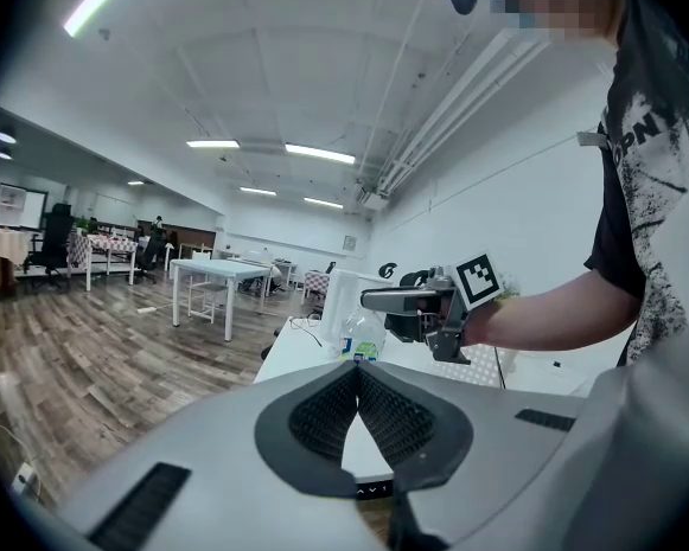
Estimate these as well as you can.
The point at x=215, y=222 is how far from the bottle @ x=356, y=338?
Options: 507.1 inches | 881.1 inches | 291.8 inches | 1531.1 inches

291.8 inches

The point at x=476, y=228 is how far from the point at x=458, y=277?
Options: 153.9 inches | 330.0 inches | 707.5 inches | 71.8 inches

71.8 inches

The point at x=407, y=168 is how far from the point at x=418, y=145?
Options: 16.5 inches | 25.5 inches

16.5 inches

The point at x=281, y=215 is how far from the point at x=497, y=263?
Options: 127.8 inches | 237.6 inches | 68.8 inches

237.6 inches

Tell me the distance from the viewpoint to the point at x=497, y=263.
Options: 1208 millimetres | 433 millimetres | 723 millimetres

1208 millimetres

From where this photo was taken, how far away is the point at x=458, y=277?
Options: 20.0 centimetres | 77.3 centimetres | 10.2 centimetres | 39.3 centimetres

20.0 centimetres

